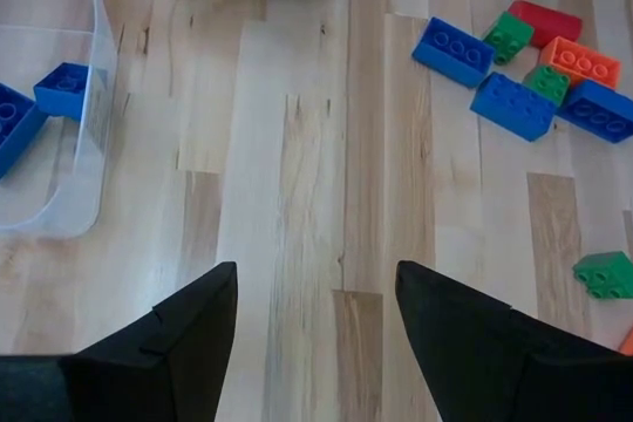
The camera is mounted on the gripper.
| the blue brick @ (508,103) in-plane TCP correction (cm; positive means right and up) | 18.4, 3.5 |
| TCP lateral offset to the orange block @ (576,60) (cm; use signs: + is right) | 26.3 |
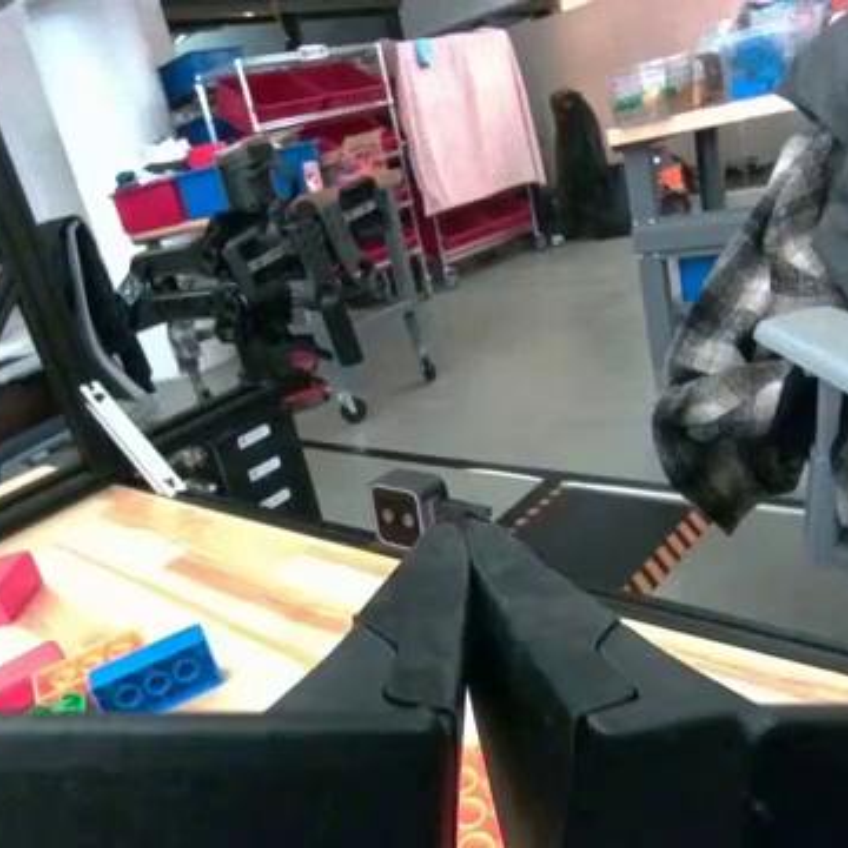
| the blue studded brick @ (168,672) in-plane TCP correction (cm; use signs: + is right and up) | -12.8, -20.5 |
